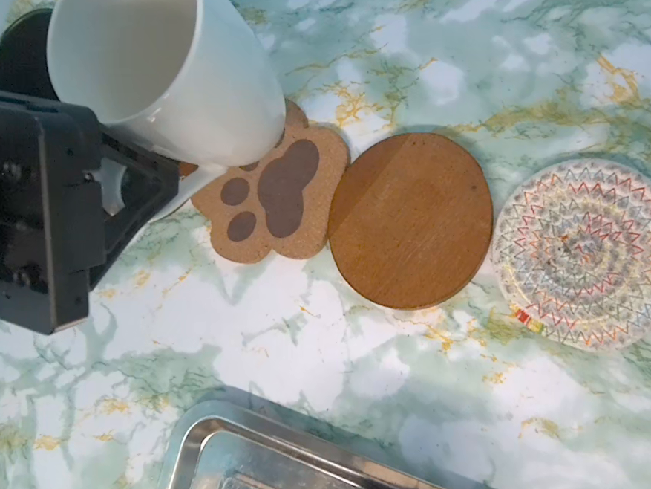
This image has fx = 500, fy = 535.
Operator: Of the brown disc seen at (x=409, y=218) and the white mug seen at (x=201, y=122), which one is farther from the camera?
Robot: The brown disc.
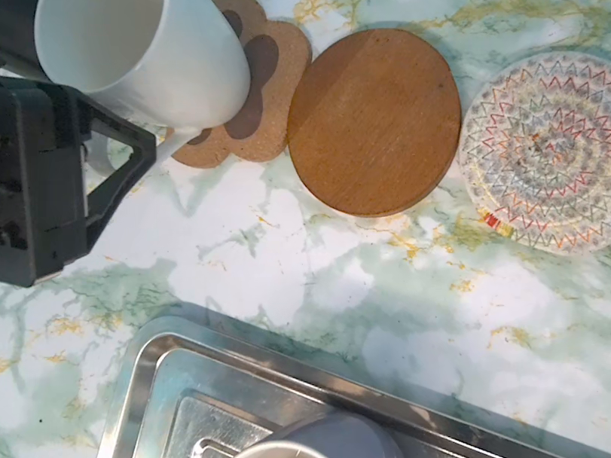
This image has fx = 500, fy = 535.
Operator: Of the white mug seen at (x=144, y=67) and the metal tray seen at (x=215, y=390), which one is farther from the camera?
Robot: The metal tray.
